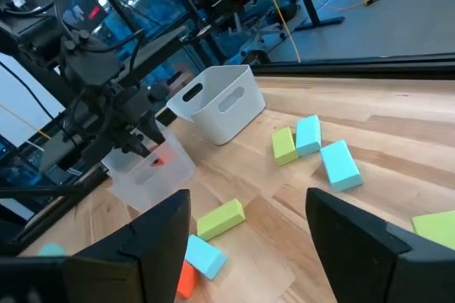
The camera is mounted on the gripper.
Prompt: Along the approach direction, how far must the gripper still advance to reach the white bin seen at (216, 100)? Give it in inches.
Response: Approx. 14.2 inches

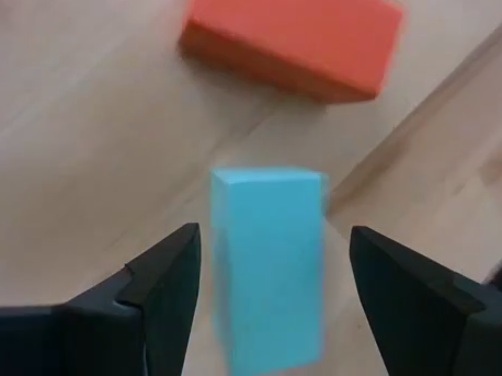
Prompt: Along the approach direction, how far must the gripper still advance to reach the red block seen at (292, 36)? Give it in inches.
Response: Approx. 0.4 inches

